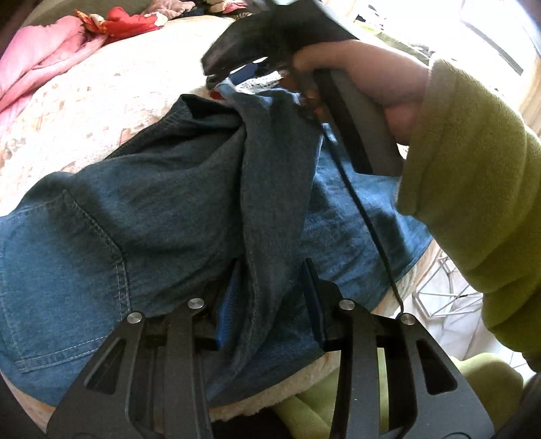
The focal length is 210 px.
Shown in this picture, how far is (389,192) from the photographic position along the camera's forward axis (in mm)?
176

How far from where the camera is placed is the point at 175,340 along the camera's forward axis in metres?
0.05

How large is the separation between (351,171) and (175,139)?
0.470 feet

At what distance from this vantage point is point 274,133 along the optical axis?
0.13 metres

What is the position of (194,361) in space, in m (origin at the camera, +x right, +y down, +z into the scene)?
(-0.022, 0.042, 0.047)

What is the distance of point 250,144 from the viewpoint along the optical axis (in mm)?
119

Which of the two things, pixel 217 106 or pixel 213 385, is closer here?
pixel 213 385

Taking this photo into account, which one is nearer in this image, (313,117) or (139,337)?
(139,337)

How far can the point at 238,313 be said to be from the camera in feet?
0.33

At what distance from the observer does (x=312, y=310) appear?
0.08m

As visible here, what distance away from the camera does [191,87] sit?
0.687 ft

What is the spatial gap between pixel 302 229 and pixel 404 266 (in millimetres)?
106

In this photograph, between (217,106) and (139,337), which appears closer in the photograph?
(139,337)

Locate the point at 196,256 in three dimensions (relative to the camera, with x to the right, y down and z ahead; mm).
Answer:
(-38, 21, 104)

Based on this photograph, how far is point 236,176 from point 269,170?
2.0cm

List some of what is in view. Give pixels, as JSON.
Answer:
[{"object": "white wire rack", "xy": [443, 290]}]

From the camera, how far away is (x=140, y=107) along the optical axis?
174 mm

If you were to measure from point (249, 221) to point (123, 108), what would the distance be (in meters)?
0.21
